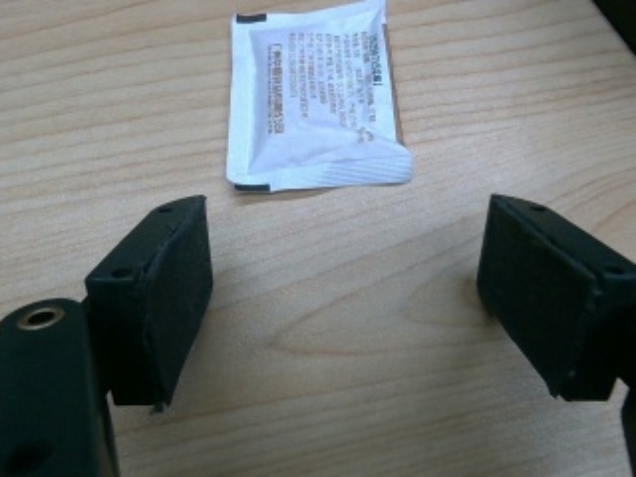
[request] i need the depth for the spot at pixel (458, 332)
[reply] Estimated at 9.9 cm.
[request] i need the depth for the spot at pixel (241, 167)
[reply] Estimated at 11.6 cm.
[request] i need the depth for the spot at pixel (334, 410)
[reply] Estimated at 9.2 cm.
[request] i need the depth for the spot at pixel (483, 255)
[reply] Estimated at 9.5 cm.
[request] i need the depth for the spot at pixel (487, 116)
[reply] Estimated at 12.8 cm.
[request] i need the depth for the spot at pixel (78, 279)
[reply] Estimated at 10.4 cm.
